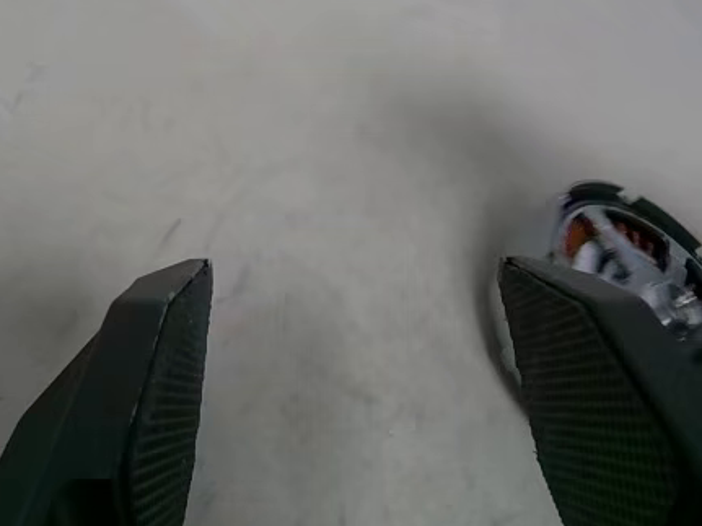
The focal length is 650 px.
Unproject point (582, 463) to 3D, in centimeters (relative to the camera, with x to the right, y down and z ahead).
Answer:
(2.8, 2.4, 8.3)

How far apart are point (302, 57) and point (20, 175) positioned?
103 millimetres

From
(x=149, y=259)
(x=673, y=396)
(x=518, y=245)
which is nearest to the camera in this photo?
(x=673, y=396)

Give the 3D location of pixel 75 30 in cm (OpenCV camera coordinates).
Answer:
(-7.5, -6.4, 16.8)

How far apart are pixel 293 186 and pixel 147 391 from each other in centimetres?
11.5

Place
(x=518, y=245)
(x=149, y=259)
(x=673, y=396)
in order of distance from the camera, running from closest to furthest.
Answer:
(x=673, y=396)
(x=149, y=259)
(x=518, y=245)

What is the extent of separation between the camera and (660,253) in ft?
0.700

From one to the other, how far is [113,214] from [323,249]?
0.055 meters

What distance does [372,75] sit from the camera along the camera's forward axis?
0.223m

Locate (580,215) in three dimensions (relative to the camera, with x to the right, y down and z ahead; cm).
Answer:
(7.1, -1.5, 20.9)

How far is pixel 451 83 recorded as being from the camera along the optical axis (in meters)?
0.244

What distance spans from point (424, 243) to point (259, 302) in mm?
60

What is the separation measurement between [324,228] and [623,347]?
0.358 feet

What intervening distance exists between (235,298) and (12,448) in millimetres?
90

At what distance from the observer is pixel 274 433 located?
0.142 metres

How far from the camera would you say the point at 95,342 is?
74 mm

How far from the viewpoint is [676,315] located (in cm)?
19.9

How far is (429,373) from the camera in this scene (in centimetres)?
17.2

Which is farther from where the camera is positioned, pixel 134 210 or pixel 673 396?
pixel 134 210

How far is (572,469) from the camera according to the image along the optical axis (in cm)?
8.6

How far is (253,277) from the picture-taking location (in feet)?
0.518

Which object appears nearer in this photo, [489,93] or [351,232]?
[351,232]

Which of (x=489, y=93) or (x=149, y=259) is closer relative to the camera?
(x=149, y=259)
